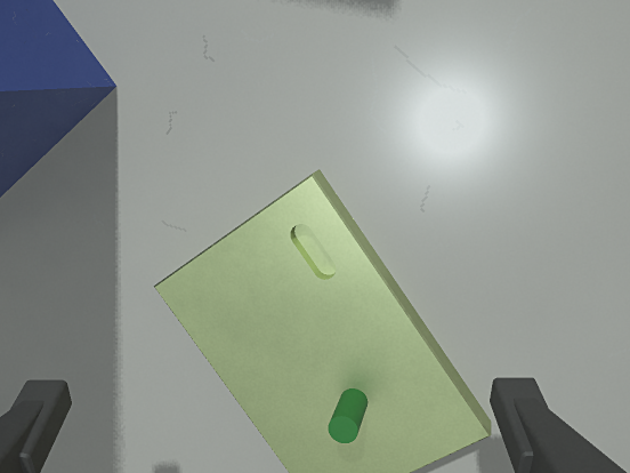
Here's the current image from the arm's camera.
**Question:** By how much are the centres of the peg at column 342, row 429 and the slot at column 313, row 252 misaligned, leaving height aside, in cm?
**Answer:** About 4 centimetres.

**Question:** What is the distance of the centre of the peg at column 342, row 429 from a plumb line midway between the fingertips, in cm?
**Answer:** About 2 centimetres.

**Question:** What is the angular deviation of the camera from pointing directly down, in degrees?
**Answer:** About 19 degrees.

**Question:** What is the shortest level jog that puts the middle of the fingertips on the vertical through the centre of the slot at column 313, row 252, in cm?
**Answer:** About 2 centimetres.

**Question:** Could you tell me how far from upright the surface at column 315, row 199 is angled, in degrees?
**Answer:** About 90 degrees.

